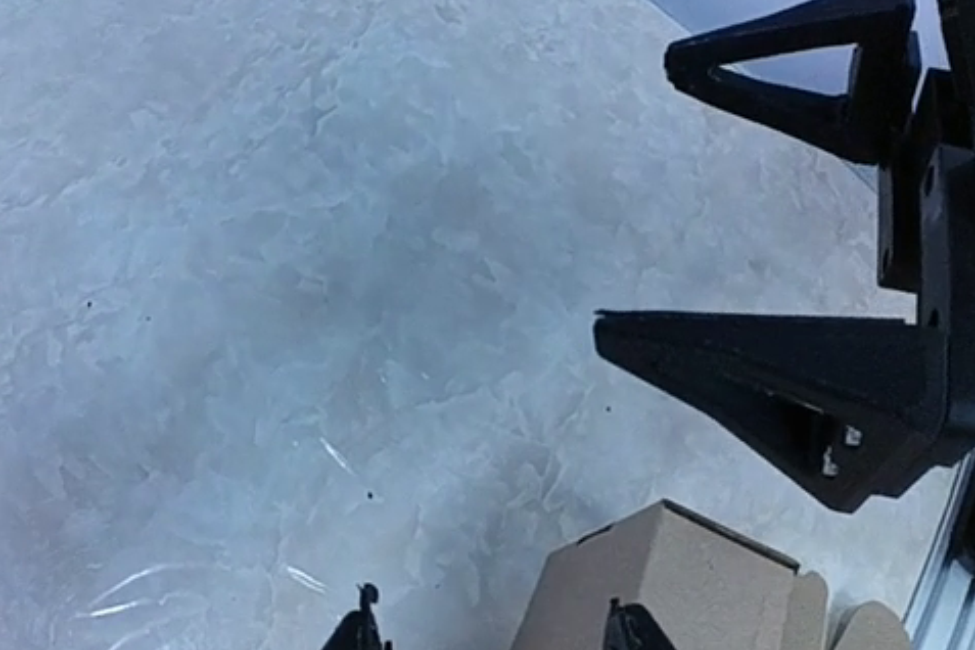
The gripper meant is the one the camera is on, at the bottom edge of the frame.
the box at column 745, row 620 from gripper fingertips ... 15 cm
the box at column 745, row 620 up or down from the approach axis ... down
